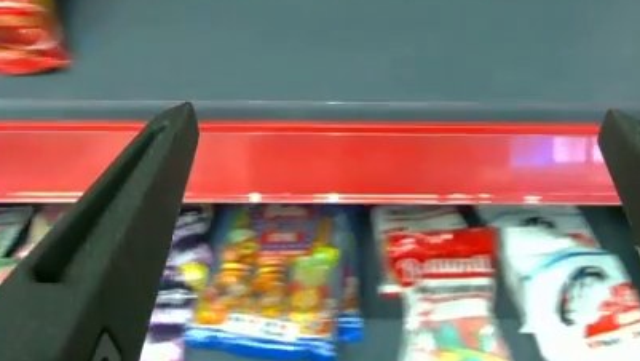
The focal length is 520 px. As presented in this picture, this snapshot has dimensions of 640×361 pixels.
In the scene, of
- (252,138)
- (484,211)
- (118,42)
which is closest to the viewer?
(252,138)

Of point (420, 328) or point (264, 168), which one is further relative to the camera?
point (420, 328)

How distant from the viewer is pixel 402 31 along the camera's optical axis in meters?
0.28

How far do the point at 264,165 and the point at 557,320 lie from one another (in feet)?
1.37

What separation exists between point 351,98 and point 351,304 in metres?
0.38

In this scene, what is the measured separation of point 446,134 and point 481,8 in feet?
0.34

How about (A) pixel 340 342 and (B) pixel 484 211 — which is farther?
(B) pixel 484 211

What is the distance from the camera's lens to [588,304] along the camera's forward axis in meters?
0.52

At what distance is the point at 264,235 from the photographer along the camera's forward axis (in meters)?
0.61

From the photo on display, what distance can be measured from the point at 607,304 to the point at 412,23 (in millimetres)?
396

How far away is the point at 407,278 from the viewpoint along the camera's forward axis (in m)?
0.57

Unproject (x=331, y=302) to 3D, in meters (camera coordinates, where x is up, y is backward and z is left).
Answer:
(-0.127, -0.559, -0.014)

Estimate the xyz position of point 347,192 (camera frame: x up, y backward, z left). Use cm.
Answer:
(-0.6, -24.2, -1.3)

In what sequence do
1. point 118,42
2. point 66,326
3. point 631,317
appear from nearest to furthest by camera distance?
point 66,326 < point 118,42 < point 631,317

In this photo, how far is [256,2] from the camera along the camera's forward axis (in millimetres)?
306

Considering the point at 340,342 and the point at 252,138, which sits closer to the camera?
the point at 252,138

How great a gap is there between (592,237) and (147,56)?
54.5cm

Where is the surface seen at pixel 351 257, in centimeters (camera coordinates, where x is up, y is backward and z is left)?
(-8.9, -60.7, -3.8)

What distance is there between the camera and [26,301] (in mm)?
80

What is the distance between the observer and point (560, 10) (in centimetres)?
28.2

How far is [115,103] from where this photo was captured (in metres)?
0.24

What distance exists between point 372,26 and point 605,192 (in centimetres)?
14.4

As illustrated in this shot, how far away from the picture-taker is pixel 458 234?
0.59 m
